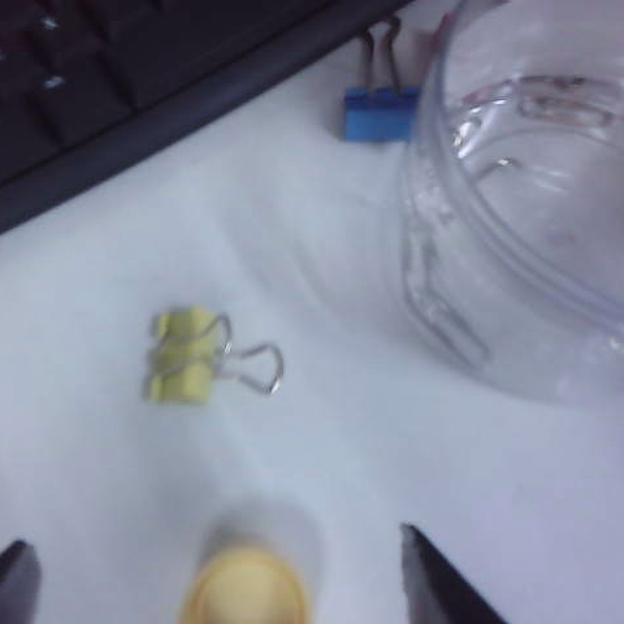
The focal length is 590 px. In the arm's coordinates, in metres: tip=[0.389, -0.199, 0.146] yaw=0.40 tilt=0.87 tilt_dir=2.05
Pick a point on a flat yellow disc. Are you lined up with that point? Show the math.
Flat yellow disc: at (246, 593)
Where the gripper would land if lowered straight down: (256, 546)
Error right in the image ≈ -0.002 m
Error up in the image ≈ -0.011 m
Image right, in the arm's axes = (cos(yaw), sin(yaw)) = (cos(0.40), sin(0.40)) = (0.921, 0.389)
Image up, in the arm's axes = (-sin(yaw), cos(yaw)) = (-0.389, 0.921)
Move = error right × image right + error up × image up = -0.002 × (0.921, 0.389) + (-0.011) × (-0.389, 0.921) = (0.002, -0.011) m
Goal = tip + move = (0.389, -0.199) + (0.002, -0.011) = (0.391, -0.210) m
Distance to move = √(0.002² + (-0.011)²) = 0.011 m
Lined up (within 0.02 m)? 0.011 < 0.02, so yes
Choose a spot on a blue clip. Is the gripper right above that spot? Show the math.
Blue clip: at (377, 112)
Where the gripper would land if lowered straight down: (256, 546)
Error right in the image ≈ 0.035 m
Error up in the image ≈ 0.129 m
Image right, in the arm's axes = (cos(yaw), sin(yaw)) = (cos(0.40), sin(0.40)) = (0.921, 0.389)
Image up, in the arm's axes = (-sin(yaw), cos(yaw)) = (-0.389, 0.921)
Move = error right × image right + error up × image up = 0.035 × (0.921, 0.389) + 0.129 × (-0.389, 0.921) = (-0.018, 0.132) m
Goal = tip + move = (0.389, -0.199) + (-0.018, 0.132) = (0.371, -0.067) m
Distance to move = √((-0.018)² + 0.132²) = 0.133 m
Lined up (within 0.02 m)? 0.133 ≥ 0.02, so no
